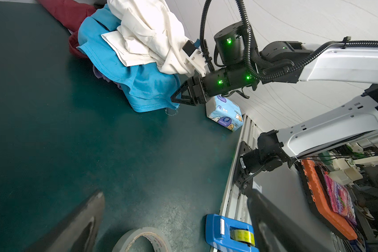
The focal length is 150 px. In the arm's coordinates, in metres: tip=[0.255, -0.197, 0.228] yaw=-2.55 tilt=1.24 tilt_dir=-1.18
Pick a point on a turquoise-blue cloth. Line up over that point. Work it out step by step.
Turquoise-blue cloth: at (113, 53)
Spot straight below the gripper: (101, 235)
Gap right in the image: about -0.088 m, after correcting for the viewing angle (in raw pixels, the point is right of the landing spot)
Gap up in the image: about 0.304 m
Image right, in the arm's axes = (cos(yaw), sin(yaw)) = (cos(-2.55), sin(-2.55)) = (-0.830, -0.558)
Image up, in the arm's axes = (-sin(yaw), cos(yaw)) = (0.558, -0.830)
Move = gap right * image right + gap up * image up = -0.088 * (-0.830, -0.558) + 0.304 * (0.558, -0.830) = (0.243, -0.203) m
Target = tip + move = (0.255, -0.197) + (0.243, -0.203) = (0.498, -0.400) m
Distance to move = sqrt(0.243^2 + (-0.203)^2) = 0.317 m
Lined up to begin with (within 0.02 m)? 0.317 >= 0.02, so no
